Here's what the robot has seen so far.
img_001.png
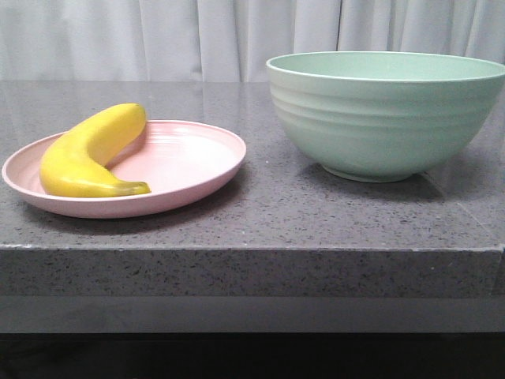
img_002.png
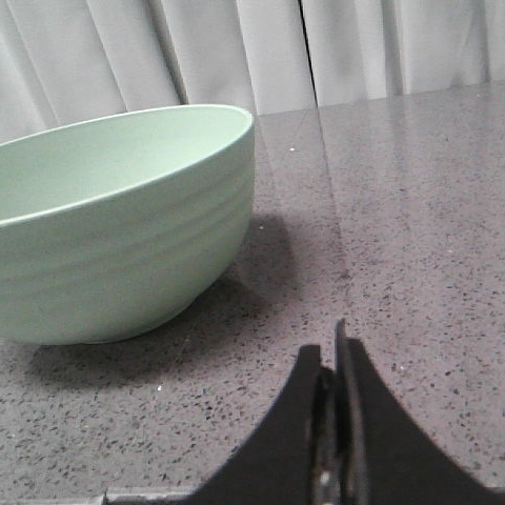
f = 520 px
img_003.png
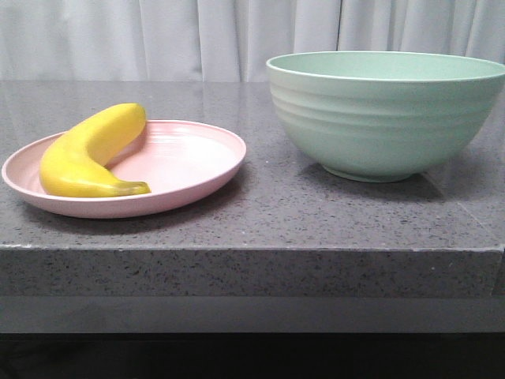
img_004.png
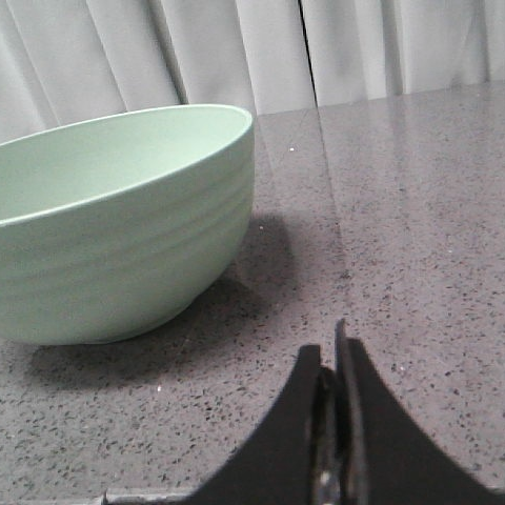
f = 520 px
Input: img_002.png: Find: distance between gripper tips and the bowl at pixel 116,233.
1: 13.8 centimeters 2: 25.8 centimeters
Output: 1: 13.8 centimeters
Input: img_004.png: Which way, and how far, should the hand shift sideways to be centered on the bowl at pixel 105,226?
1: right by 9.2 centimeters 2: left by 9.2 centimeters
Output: 2: left by 9.2 centimeters
